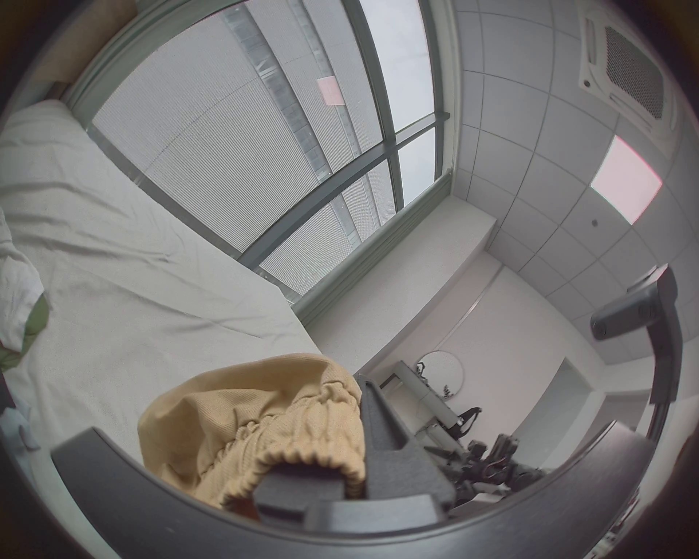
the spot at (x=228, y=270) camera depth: 0.94 m
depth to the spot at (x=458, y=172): 2.09 m
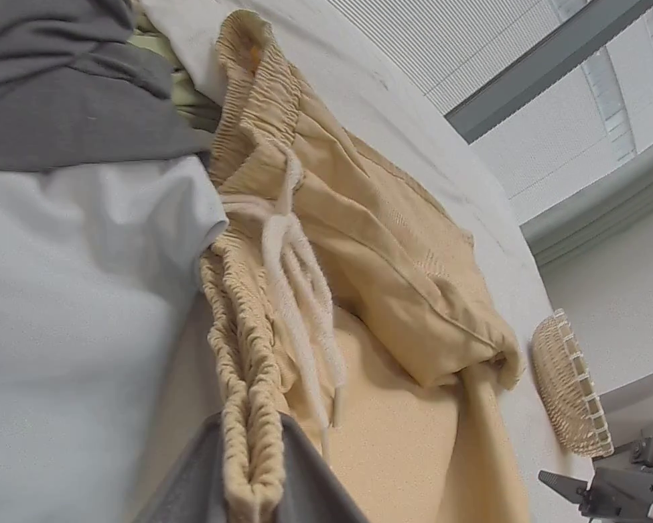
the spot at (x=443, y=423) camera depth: 0.23 m
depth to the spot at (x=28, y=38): 0.08 m
